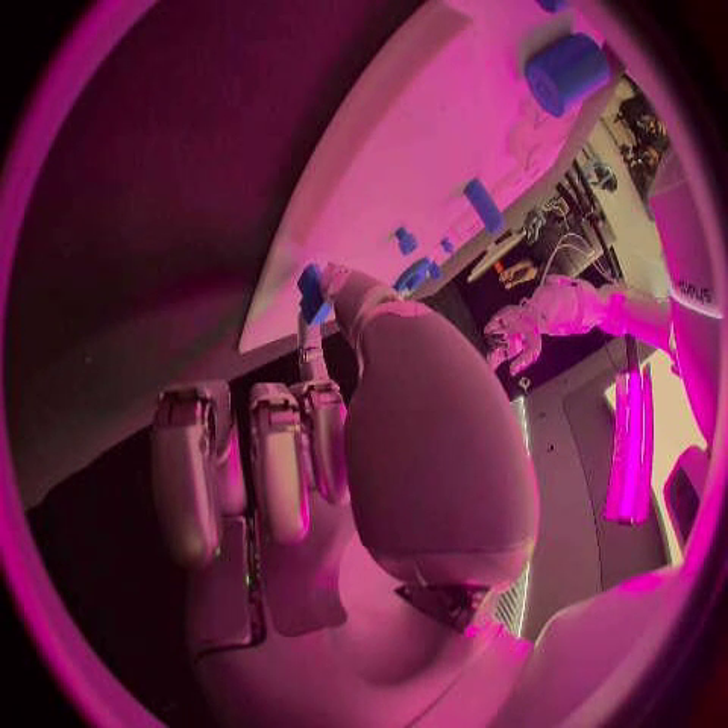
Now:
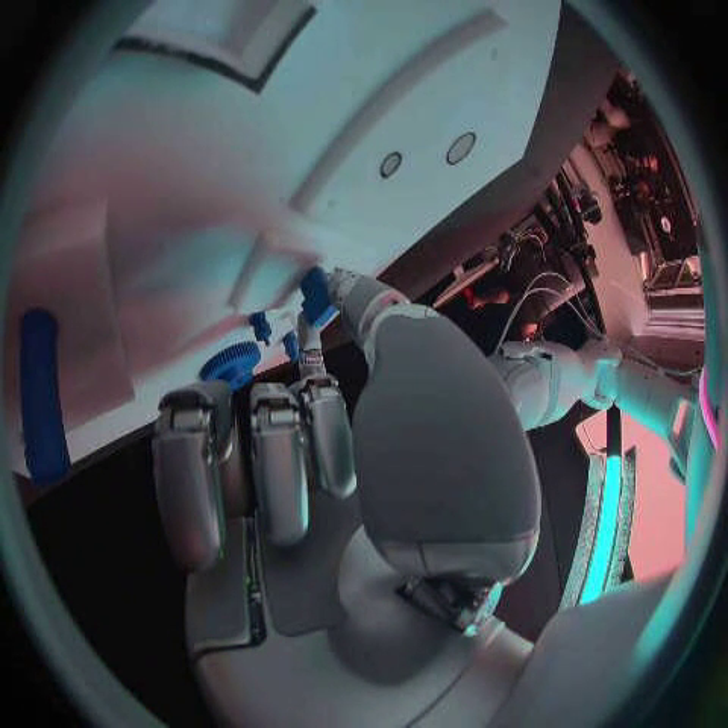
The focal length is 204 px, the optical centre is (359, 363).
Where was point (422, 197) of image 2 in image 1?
[514, 191]
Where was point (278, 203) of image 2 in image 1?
[493, 189]
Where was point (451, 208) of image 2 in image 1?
[519, 195]
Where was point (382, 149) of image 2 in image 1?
[517, 177]
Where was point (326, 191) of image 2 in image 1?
[500, 188]
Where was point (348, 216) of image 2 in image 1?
[497, 197]
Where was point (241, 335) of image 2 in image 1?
[431, 250]
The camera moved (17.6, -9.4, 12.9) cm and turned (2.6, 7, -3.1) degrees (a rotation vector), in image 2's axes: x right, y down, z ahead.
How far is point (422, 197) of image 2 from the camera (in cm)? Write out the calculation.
In image 1: (514, 191)
Lens distortion: too large to triangulate
Estimated depth ≈ 12.2 cm
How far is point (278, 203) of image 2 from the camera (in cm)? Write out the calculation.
In image 1: (493, 189)
Lens distortion: too large to triangulate
Estimated depth ≈ 6.9 cm
